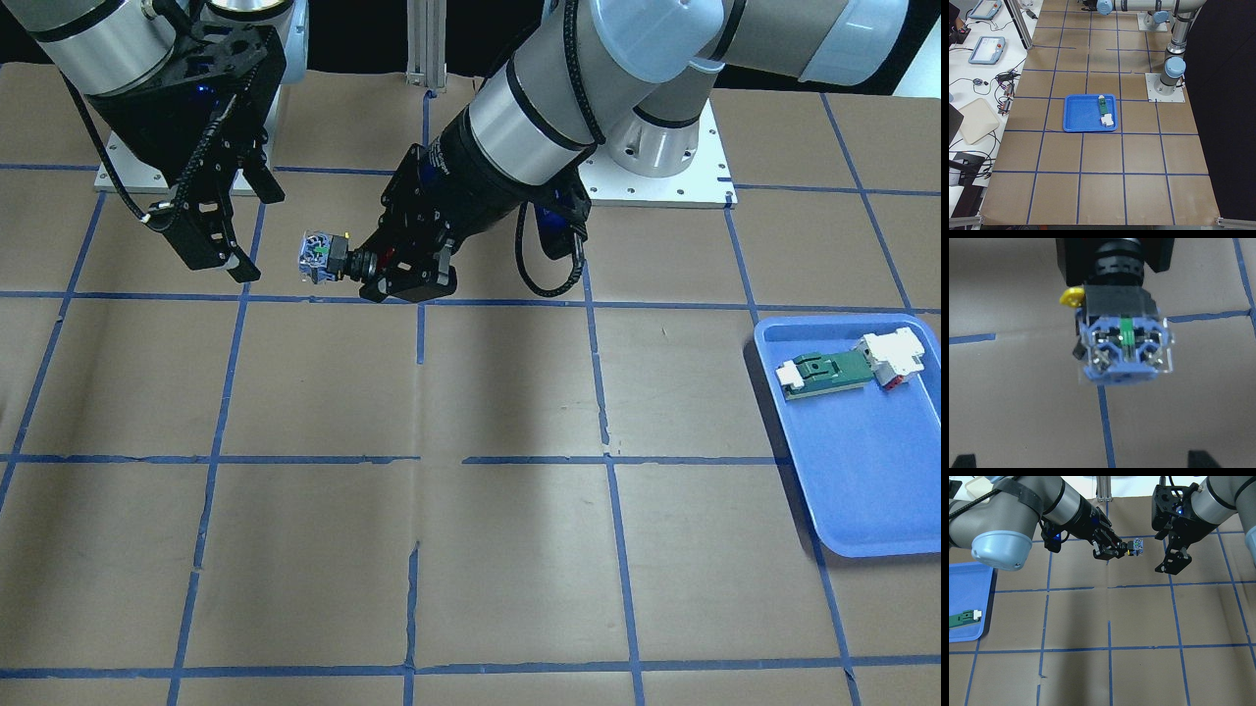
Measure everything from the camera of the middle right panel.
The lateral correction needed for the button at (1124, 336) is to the right.
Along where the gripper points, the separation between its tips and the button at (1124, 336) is 2 cm.
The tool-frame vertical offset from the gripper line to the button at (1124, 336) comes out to 6 cm up.
